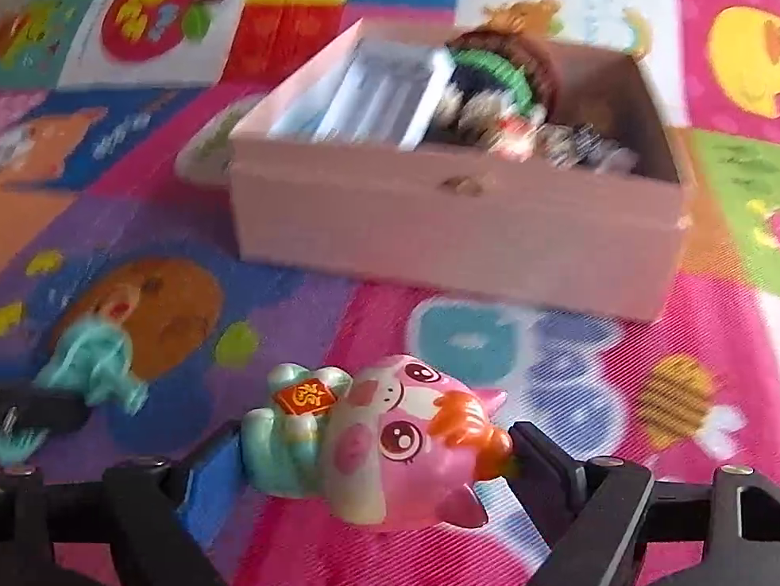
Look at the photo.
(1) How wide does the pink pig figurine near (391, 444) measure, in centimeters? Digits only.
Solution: 5.1
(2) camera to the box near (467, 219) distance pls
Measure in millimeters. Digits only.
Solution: 242
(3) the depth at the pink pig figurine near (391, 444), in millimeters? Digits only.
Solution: 119
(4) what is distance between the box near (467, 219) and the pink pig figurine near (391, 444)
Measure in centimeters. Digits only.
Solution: 14.2
